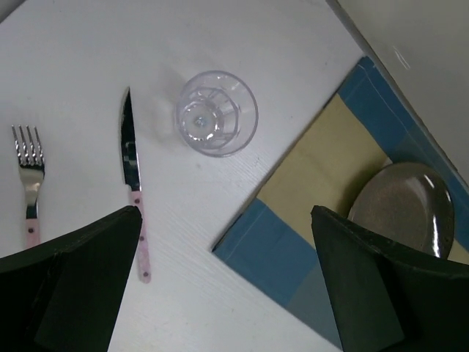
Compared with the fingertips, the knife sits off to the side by 5 in left.
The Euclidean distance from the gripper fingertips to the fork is 10 in.
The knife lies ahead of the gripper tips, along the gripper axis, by 7 in.
